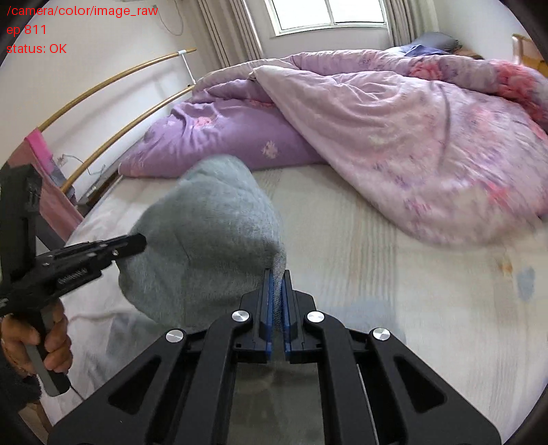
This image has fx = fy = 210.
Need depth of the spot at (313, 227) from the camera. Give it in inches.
The depth is 14.1 inches.
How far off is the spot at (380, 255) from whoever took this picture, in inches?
About 11.4 inches.
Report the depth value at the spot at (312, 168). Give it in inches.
The spot at (312, 168) sits about 18.1 inches away.
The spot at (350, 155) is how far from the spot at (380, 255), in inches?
~7.8 inches
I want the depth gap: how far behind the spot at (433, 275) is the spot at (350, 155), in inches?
5.3 inches, approximately.
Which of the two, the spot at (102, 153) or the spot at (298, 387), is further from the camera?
It's the spot at (102, 153).
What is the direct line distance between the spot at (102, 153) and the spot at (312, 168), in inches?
Close to 59.8 inches.
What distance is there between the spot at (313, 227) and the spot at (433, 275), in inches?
Around 8.6 inches, point to point.
